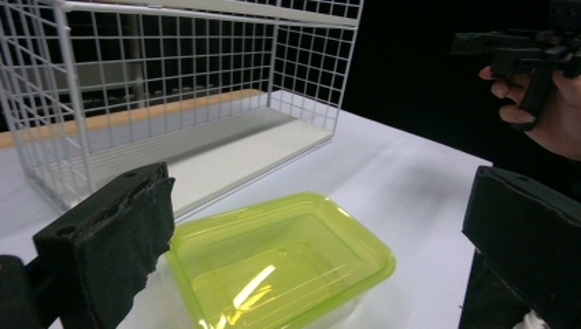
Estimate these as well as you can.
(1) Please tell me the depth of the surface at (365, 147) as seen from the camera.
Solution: Roughly 20.7 in from the viewpoint.
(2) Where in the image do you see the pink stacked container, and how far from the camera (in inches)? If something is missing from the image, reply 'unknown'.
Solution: unknown
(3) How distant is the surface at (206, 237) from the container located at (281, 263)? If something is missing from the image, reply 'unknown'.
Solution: I get 2.9 in.
